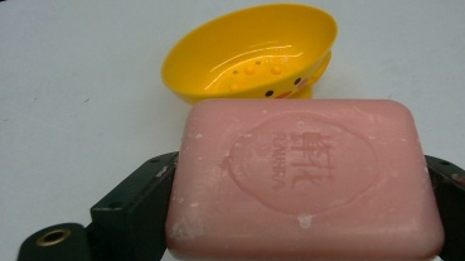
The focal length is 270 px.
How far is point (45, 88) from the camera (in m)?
0.24
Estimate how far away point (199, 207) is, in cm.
7.4
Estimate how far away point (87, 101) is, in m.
0.23
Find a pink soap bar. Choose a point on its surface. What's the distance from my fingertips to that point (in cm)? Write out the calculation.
Where the fingertips would meet: at (290, 169), depth ~ 11.4 cm
Pink soap bar: at (303, 185), depth ~ 7.6 cm
Ahead = object depth - fingertip depth = 7.6 - 11.4 = -3.8 cm
Right of the fingertips ~ 0.0 cm
Down from the fingertips ~ 0.2 cm
Distance = sqrt(ahead**2 + right**2 + down**2) = sqrt((-3.8)**2 + 0.0**2 + 0.2**2) = 3.8 cm
